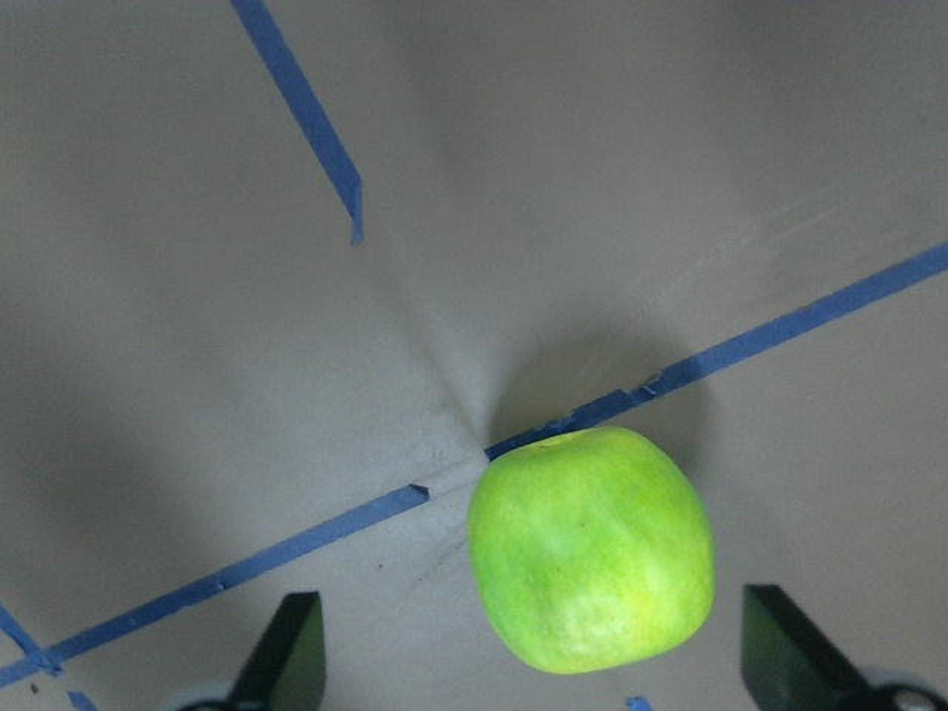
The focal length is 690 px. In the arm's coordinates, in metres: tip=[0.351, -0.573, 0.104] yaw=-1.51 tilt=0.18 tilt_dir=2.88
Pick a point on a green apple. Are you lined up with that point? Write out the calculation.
Green apple: pixel (590, 547)
Spot straight below the gripper: (524, 480)
Error right in the image: about 0.019 m
Error up in the image: about -0.015 m
Image right, in the arm's axes = (cos(yaw), sin(yaw)) = (cos(-1.51), sin(-1.51)) = (0.061, -0.998)
Image up, in the arm's axes = (-sin(yaw), cos(yaw)) = (0.998, 0.061)
Move = error right * image right + error up * image up = 0.019 * (0.061, -0.998) + (-0.015) * (0.998, 0.061) = (-0.014, -0.020) m
Target = tip + move = (0.351, -0.573) + (-0.014, -0.020) = (0.337, -0.593) m
Distance to move = sqrt((-0.014)^2 + (-0.020)^2) = 0.024 m
Lined up (within 0.02 m)? 0.024 >= 0.02, so no
